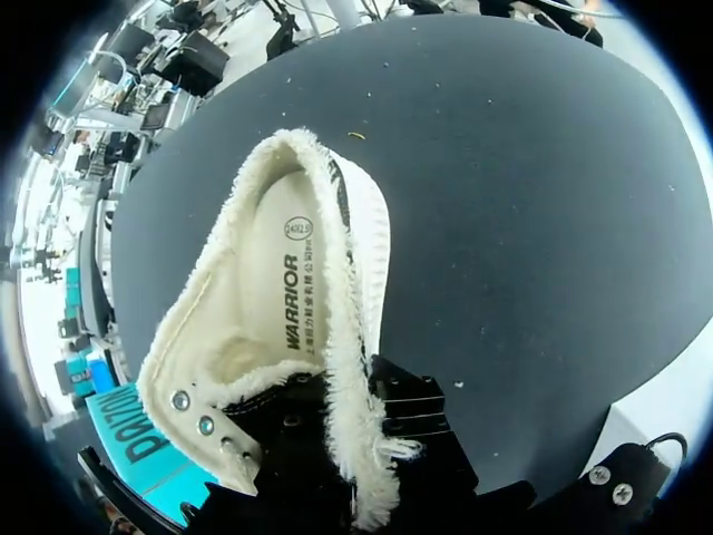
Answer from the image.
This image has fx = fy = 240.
Between pixel (382, 383) and pixel (404, 99), the one closer to the camera is pixel (382, 383).
The distance between the lens and pixel (227, 139) is seventeen centimetres.
From the lens, pixel (548, 227) is about eleven centimetres away.
The photo places pixel (563, 291) at a depth of eleven centimetres.
When pixel (475, 321) and pixel (194, 264) are compared by distance to the camera, the closer is pixel (475, 321).
A string stretched from pixel (548, 227) to pixel (227, 139) would measure twenty-seven centimetres.
